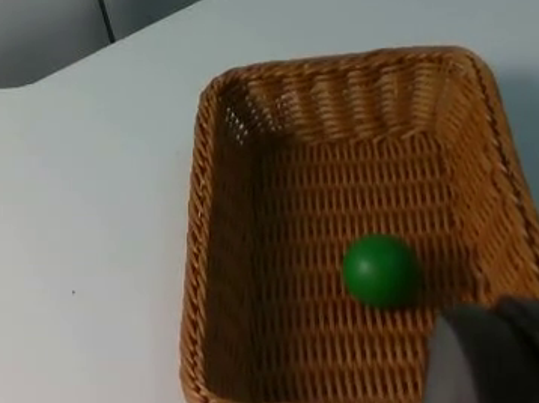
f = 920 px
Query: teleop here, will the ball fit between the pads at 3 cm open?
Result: no
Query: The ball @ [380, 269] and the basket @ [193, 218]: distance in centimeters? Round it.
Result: 11 cm
